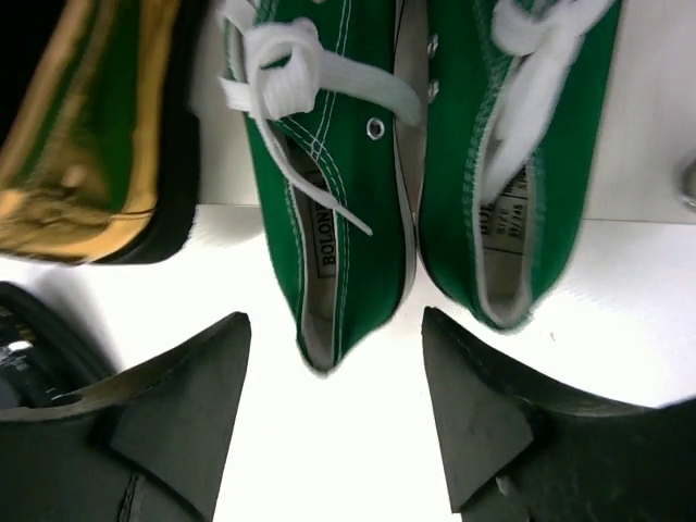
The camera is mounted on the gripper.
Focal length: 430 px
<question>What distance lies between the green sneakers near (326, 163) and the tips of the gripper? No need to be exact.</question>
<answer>The green sneakers near (326, 163) is 5 cm away.</answer>
